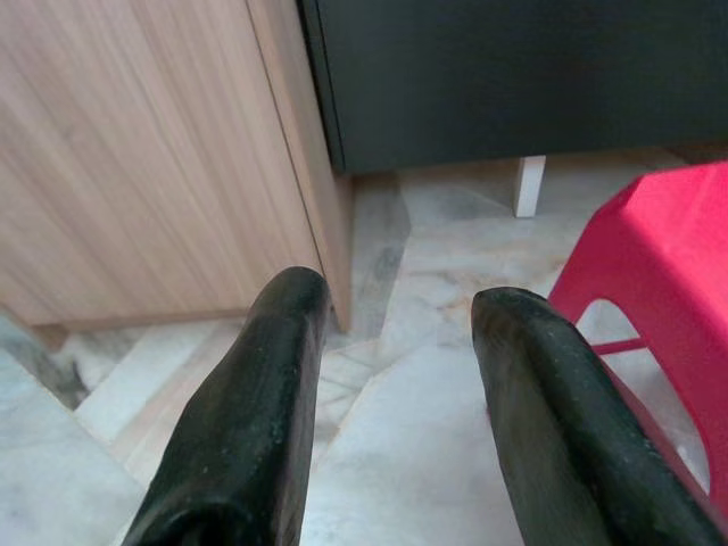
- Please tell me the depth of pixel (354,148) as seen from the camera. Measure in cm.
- 72.4 cm.
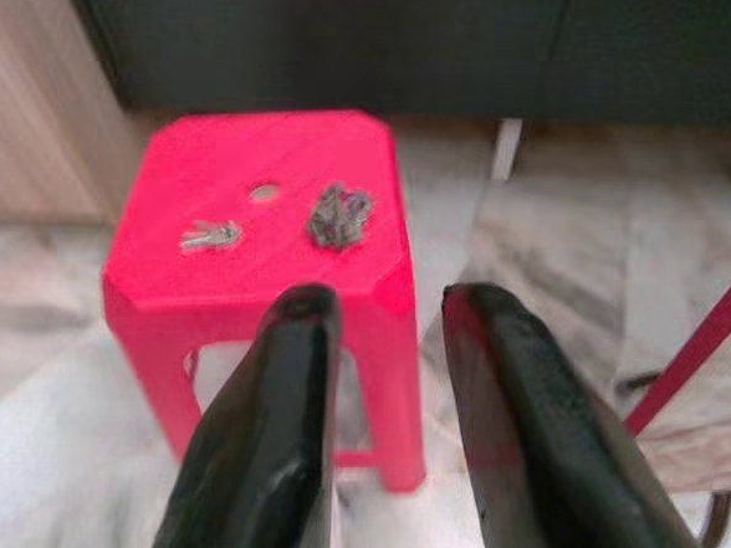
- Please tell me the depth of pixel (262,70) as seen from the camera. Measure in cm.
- 87.0 cm.
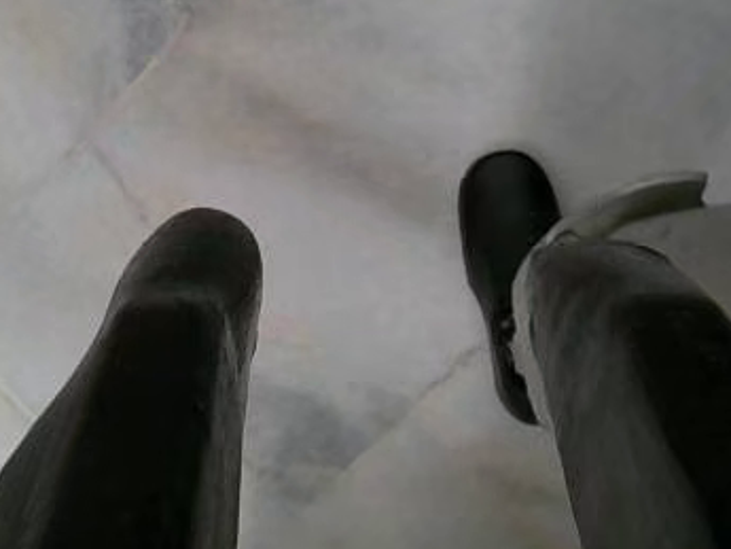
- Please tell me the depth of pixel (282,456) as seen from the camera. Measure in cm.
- 65.6 cm.
